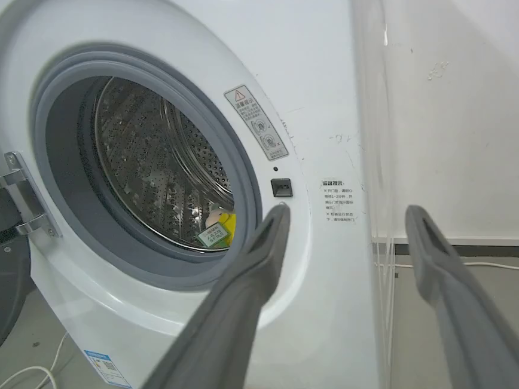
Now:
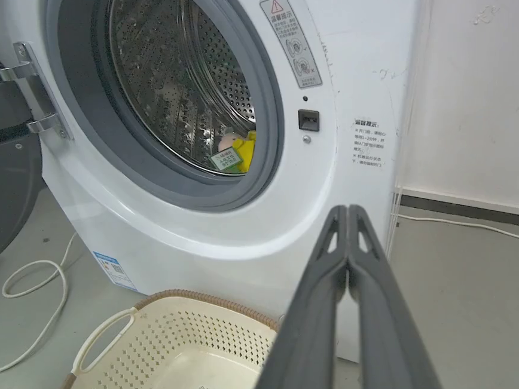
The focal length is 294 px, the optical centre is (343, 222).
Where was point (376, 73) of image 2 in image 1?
[335, 137]
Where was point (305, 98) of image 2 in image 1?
[275, 168]
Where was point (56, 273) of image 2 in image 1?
[46, 380]
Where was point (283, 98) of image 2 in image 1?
[256, 171]
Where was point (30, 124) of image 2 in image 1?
[19, 227]
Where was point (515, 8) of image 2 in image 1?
[462, 63]
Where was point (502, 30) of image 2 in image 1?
[455, 83]
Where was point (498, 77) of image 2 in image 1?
[461, 123]
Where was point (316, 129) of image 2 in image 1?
[289, 194]
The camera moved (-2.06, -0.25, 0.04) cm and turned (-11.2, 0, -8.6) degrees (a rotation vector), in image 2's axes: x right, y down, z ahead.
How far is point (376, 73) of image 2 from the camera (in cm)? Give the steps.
Same point in image 1: (335, 137)
Lens distortion: small
With the camera's turn undone = (335, 137) rotated by (11.2, 0, 8.6) degrees = (353, 70)
Shift in x = 353 - 376 = -23 px
Pixels from centre = 353 - 343 = 10 px
Depth = (focal length × move right - pixels from centre × move ahead) / shift = (294 × (-2.06) - 10 × 0.04) / (-23) = (-605.64 - 0.4) / (-23) = -606.04 / (-23) = 26.3 cm
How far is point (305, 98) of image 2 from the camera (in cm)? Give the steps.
Same point in image 1: (275, 168)
Lens distortion: small
With the camera's turn undone = (275, 168) rotated by (11.2, 0, 8.6) degrees = (285, 95)
Shift in x = 285 - 305 = -20 px
Pixels from centre = 285 - 343 = -58 px
Depth = (focal length × move right - pixels from centre × move ahead) / shift = (294 × (-2.06) - (-58) × 0.04) / (-20) = (-605.64 - (-2.32)) / (-20) = -603.32 / (-20) = 30.2 cm
